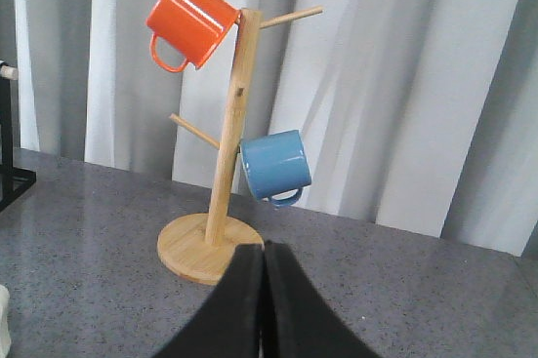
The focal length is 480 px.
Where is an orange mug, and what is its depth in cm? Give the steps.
Position in the image: (189, 17)
Edge pixels: (155, 6), (214, 48)
Apparent size = √((214 − 155)² + (48 − 6)²) = 72 px
True size ≈ 6.6 cm
Depth = focal length × true size / apparent size = 480 × 6.6 / 72 = 44.0 cm
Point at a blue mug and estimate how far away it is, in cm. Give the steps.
Position in the image: (274, 161)
Edge pixels: (246, 177), (307, 164)
Apparent size = √((307 − 246)² + (177 − 164)²) = 62 px
True size ≈ 6.7 cm
Depth = focal length × true size / apparent size = 480 × 6.7 / 62 = 51.9 cm
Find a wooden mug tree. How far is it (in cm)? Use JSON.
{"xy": [198, 242], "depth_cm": 56.9}
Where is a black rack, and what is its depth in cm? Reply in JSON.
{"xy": [16, 180], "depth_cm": 63.5}
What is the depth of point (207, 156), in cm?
70.4
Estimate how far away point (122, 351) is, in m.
0.43
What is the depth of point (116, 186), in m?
0.67
